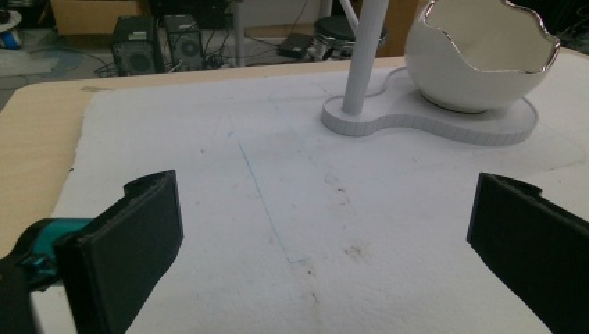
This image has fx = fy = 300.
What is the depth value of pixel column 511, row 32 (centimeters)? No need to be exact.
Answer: About 32 centimeters from the camera.
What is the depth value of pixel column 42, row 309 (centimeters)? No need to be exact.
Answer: About 16 centimeters from the camera.
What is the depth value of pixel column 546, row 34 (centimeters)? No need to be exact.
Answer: About 30 centimeters from the camera.
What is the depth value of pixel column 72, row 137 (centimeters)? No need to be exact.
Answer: About 30 centimeters from the camera.
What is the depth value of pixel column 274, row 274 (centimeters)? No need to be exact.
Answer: About 18 centimeters from the camera.
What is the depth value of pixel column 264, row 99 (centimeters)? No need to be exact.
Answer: About 35 centimeters from the camera.
